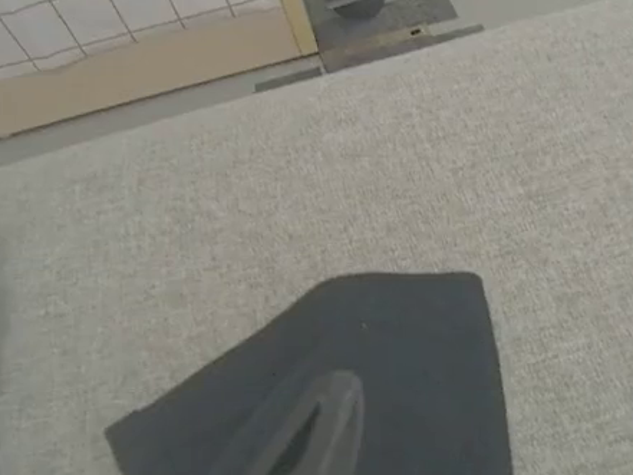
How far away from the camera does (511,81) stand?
0.763 ft

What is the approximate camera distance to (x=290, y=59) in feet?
2.67

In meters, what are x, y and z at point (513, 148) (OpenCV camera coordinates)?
(0.059, -0.027, 0.211)

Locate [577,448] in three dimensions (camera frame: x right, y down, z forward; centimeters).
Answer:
(5.8, 4.7, 14.7)

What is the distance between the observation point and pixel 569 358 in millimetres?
161

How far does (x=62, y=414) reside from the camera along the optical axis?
0.19 meters

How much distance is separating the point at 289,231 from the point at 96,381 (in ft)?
0.21

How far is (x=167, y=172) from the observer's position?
244 mm

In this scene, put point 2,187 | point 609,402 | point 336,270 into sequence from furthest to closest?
point 2,187, point 336,270, point 609,402

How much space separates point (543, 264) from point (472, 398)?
44 millimetres

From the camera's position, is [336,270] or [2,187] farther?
[2,187]

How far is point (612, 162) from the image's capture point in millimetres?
197

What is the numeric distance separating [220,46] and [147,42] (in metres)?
0.07

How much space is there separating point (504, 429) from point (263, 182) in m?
0.11

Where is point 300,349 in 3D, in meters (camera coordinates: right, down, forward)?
(-0.003, 0.027, 0.169)

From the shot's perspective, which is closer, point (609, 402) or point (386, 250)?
point (609, 402)

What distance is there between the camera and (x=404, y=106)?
9.34 inches

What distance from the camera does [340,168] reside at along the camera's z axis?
0.733 feet

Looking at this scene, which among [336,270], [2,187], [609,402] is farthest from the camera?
[2,187]

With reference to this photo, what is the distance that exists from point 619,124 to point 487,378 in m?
0.10

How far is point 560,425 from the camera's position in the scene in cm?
15.2
